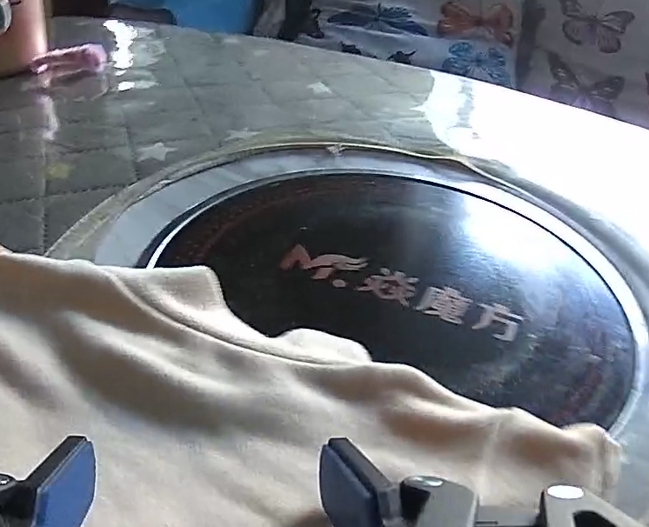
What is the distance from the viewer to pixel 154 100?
466 mm

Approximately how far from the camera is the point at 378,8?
1649 mm

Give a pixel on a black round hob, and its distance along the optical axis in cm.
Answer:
[414,283], 29.9 cm

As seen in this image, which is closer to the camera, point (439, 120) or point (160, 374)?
point (160, 374)

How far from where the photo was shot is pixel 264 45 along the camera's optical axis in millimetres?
608

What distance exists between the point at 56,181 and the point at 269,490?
0.253 meters

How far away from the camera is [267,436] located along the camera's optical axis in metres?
0.185

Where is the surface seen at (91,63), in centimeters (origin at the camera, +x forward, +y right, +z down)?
(50.6, -19.2, -17.4)

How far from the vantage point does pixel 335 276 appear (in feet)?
0.974

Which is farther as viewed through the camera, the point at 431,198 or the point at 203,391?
the point at 431,198

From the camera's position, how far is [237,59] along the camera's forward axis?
56.3 cm

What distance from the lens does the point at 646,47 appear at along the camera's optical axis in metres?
1.468

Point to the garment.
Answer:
[170, 388]

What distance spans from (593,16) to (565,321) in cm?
152.8

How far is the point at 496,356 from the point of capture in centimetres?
26.0

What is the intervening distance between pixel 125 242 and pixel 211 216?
0.049m

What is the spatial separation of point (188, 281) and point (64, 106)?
28.3 centimetres

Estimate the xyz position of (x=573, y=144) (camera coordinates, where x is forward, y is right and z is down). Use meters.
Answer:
(0.465, 0.193, -0.091)

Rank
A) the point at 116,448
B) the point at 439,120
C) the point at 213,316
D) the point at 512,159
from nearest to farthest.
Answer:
the point at 116,448
the point at 213,316
the point at 512,159
the point at 439,120
